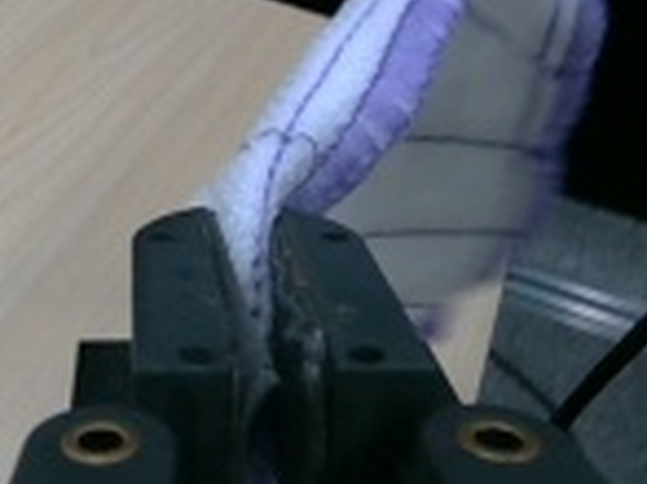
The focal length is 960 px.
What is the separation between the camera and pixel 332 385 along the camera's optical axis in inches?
3.06

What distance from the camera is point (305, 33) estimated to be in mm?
607

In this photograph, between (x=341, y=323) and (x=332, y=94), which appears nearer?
(x=341, y=323)

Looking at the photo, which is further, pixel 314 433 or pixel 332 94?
pixel 332 94

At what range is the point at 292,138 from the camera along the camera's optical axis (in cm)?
12.2

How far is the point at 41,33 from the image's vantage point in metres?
0.54

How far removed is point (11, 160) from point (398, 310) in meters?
0.40

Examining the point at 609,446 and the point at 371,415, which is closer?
the point at 371,415

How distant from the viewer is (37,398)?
0.35 metres

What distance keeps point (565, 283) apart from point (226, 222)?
138.2 centimetres

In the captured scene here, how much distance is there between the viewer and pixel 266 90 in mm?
547

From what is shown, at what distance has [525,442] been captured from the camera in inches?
2.88

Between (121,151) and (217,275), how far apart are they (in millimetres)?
396

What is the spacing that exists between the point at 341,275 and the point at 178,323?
18 mm

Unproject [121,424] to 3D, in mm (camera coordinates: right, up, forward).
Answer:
(-15, -14, 71)

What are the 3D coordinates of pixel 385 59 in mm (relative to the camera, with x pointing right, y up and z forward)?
(8, 24, 130)

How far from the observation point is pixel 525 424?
75mm

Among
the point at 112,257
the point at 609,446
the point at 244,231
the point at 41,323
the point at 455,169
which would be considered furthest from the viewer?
the point at 609,446

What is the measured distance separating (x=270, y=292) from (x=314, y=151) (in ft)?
0.09

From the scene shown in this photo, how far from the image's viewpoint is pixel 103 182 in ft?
1.50

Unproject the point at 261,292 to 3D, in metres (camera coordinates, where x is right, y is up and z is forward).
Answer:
(-0.007, -0.005, 0.103)

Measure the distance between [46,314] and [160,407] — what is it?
1.068ft

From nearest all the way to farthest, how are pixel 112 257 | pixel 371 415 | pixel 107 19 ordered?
pixel 371 415
pixel 112 257
pixel 107 19
